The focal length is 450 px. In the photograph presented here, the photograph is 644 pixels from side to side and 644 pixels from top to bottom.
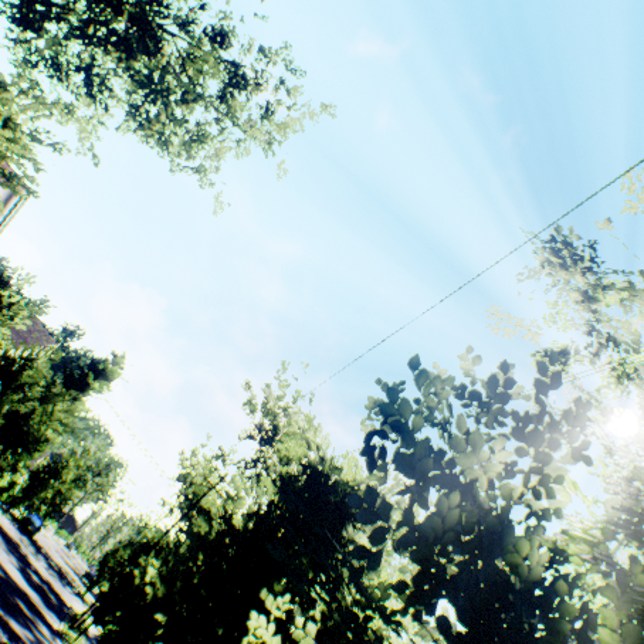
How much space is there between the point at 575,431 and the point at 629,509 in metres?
0.39

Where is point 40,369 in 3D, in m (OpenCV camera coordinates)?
(-12.82, 2.03, 21.59)

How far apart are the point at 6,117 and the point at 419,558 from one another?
1218cm

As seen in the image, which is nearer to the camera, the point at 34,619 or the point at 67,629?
the point at 34,619

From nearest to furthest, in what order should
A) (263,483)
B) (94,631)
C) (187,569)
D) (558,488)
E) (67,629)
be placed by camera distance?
(558,488)
(187,569)
(263,483)
(67,629)
(94,631)

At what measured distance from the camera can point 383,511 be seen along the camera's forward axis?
112 centimetres

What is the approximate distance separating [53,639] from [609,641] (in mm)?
28605

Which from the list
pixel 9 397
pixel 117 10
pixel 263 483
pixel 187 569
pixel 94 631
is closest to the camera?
pixel 187 569

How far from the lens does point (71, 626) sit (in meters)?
28.7

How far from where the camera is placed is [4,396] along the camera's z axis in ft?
68.7

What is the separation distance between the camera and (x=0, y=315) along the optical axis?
1481 cm

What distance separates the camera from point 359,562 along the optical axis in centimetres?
799

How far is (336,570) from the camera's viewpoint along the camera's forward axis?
1.19 meters

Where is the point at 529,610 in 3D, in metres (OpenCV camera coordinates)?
(0.59, 0.80, 1.33)

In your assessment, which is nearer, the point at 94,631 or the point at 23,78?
the point at 23,78

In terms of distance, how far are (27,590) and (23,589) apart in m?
1.08

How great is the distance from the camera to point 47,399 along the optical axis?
27517 mm

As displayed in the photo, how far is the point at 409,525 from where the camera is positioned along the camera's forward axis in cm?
116

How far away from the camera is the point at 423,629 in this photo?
6.33 ft

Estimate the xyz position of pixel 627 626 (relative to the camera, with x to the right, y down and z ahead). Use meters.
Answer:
(0.81, 0.79, 1.24)

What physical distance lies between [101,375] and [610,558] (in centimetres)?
4893

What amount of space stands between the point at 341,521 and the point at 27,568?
3354 centimetres
